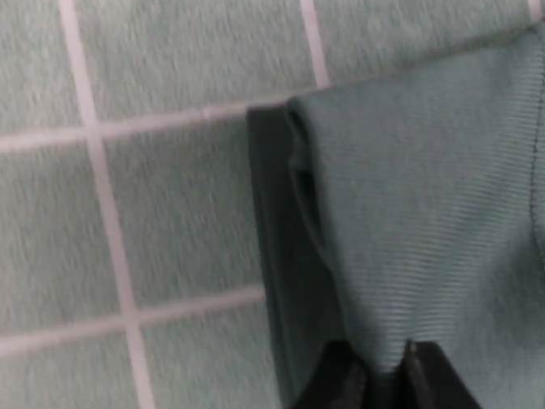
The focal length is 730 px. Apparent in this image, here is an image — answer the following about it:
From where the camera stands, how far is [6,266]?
0.152 metres

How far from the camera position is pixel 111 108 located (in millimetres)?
155

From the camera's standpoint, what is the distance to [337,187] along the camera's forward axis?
124 mm

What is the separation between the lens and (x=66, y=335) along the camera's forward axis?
0.150 metres

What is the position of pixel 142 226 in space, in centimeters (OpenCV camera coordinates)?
(-2.6, 0.5, 15.2)

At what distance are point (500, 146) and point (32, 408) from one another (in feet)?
0.335

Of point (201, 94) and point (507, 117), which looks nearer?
point (507, 117)

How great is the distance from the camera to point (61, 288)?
0.151 metres

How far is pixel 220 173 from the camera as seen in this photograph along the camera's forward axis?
0.152 m

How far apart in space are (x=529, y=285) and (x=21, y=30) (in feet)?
0.368

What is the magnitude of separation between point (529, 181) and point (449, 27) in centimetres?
4.2

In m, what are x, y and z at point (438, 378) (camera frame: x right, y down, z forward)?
(0.022, 0.024, 0.098)

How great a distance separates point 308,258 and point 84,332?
0.046 meters

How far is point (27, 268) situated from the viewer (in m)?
0.152

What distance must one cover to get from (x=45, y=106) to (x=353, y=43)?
6.3 cm

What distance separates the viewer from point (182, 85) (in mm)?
155

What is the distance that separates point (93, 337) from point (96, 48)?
0.058 m

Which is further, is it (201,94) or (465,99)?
(201,94)

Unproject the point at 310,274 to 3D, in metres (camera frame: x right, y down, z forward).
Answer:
(0.007, 0.014, 0.143)

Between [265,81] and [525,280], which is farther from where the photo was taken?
[265,81]

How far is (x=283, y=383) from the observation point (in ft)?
0.482
